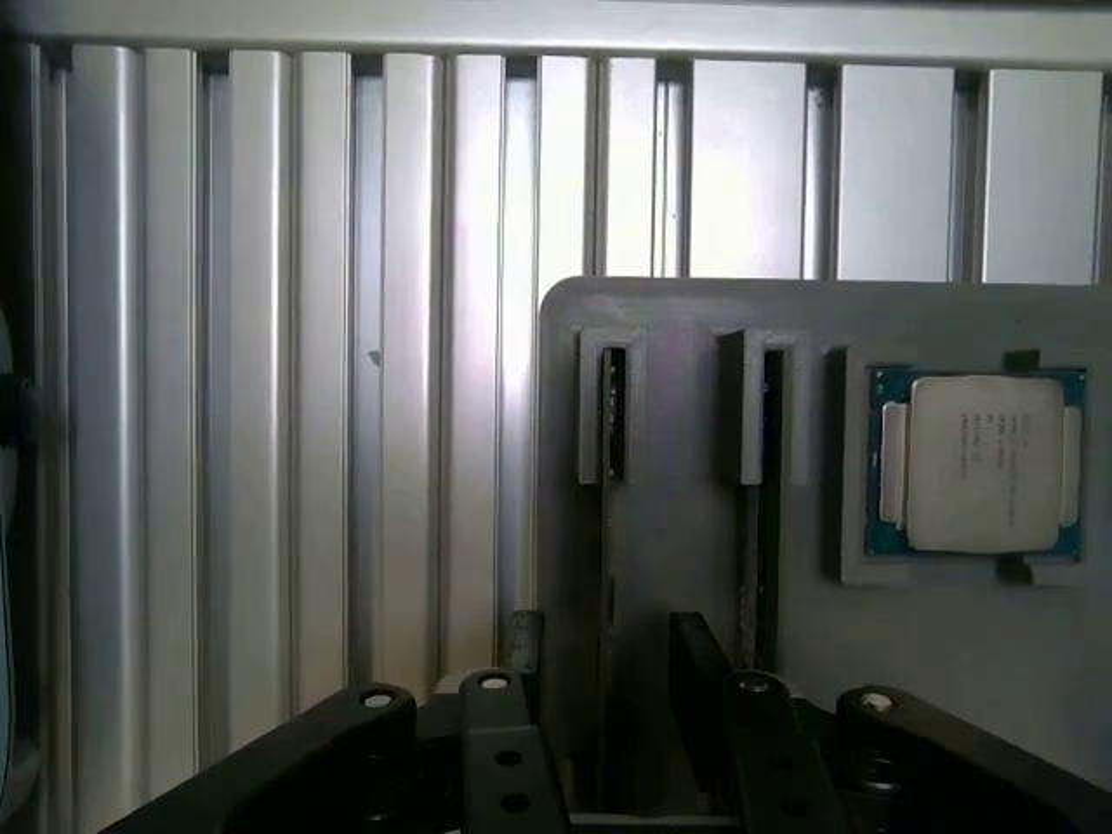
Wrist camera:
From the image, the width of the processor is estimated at 0.051 m.
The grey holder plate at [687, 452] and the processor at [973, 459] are 0.067 m apart.
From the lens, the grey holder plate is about 0.174 m away.
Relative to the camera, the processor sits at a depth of 0.161 m.
